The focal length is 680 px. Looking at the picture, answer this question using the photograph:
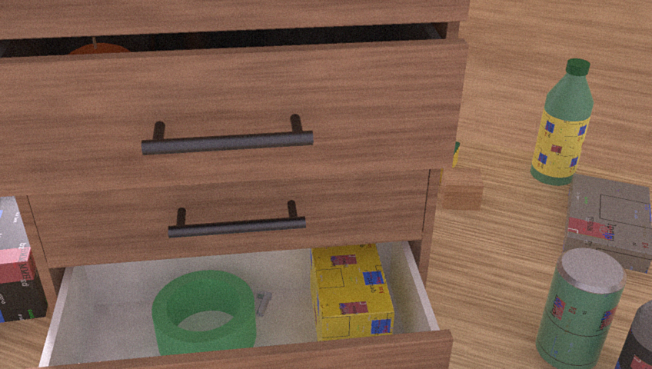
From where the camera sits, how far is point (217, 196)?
2.025ft

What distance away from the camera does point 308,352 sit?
57.4 cm

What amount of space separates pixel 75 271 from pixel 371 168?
0.343 metres

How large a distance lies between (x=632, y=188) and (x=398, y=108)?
1.831ft

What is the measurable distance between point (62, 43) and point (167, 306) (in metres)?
0.283

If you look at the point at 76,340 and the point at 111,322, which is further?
the point at 111,322

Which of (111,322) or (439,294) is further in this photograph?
(439,294)

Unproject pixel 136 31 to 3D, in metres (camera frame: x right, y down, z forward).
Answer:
(-0.132, -0.107, 0.470)

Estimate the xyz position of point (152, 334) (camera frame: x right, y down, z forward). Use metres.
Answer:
(-0.188, 0.162, 0.731)

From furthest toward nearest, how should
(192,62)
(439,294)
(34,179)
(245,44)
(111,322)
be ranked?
(439,294)
(111,322)
(245,44)
(34,179)
(192,62)

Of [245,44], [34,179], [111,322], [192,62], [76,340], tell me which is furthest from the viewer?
[111,322]

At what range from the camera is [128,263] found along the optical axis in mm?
738

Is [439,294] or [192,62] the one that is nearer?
[192,62]

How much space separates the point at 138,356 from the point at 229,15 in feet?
1.310

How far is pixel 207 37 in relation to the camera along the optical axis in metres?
0.582

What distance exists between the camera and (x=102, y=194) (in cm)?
60.0

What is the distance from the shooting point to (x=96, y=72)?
473mm

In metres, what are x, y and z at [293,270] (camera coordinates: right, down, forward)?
(-0.038, 0.099, 0.776)

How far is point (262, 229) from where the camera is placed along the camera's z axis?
1.971 feet

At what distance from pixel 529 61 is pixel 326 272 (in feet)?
2.400

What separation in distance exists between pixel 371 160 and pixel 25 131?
262mm

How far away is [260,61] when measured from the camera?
1.589ft

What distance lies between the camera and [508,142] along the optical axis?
134.6cm
